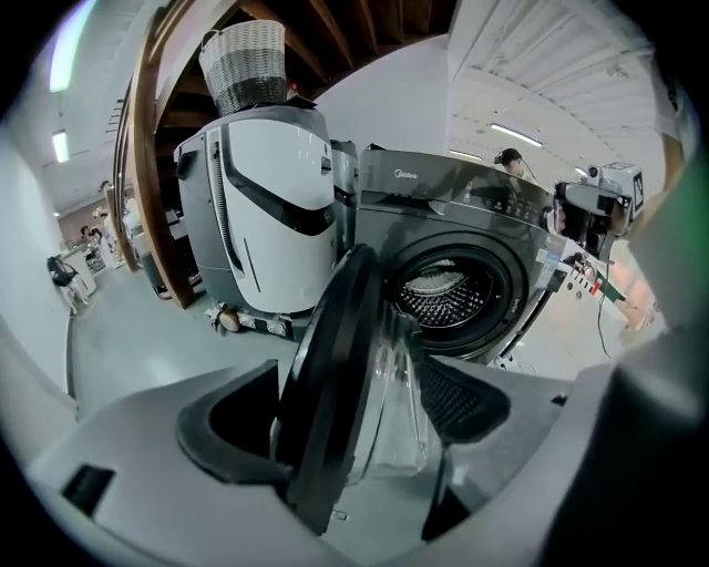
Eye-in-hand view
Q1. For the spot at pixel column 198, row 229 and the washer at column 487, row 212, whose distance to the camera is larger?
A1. the spot at pixel column 198, row 229

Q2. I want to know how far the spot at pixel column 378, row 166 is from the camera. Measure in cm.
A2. roughly 32 centimeters

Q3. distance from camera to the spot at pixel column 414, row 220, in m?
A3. roughly 0.36 meters

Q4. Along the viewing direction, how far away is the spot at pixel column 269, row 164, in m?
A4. roughly 0.46 meters

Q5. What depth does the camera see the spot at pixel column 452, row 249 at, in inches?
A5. roughly 14 inches

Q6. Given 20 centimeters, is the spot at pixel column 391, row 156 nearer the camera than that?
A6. no

